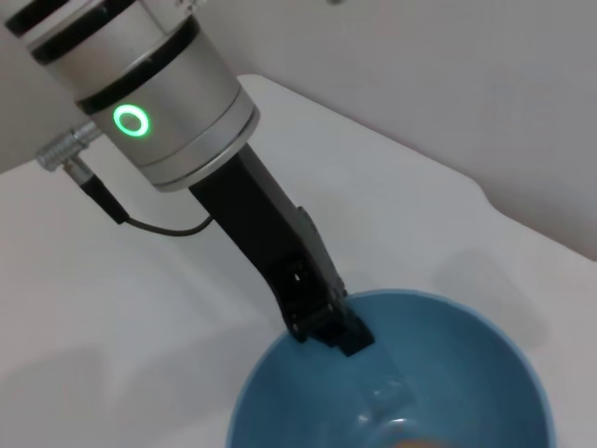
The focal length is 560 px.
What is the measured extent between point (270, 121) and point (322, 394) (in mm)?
406

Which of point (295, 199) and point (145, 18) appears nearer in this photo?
point (145, 18)

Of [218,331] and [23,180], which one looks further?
[23,180]

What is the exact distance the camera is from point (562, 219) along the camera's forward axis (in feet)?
1.623

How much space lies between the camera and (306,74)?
2.250ft

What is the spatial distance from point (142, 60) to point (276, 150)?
0.416m

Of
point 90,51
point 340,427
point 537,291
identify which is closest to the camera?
point 90,51

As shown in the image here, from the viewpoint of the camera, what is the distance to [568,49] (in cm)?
40.5

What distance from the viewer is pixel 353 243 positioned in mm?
502

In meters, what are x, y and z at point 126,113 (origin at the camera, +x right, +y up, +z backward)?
(-0.072, 0.045, -0.229)

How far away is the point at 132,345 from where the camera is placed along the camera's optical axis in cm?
43.8

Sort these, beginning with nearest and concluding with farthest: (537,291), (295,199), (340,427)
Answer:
1. (340,427)
2. (537,291)
3. (295,199)

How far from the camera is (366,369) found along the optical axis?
363 millimetres

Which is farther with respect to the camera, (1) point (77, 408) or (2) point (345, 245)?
(2) point (345, 245)

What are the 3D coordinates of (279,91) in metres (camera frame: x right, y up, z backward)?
(-0.034, 0.176, -0.745)

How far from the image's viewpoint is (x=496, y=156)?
1.687 feet

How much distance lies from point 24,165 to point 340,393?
499 mm

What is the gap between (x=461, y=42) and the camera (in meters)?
0.477

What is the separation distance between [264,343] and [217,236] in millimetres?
139

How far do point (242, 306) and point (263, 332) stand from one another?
0.111ft

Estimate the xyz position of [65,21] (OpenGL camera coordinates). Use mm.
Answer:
(-87, 75, -208)

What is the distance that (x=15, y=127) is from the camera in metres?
0.880

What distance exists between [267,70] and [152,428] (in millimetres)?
509
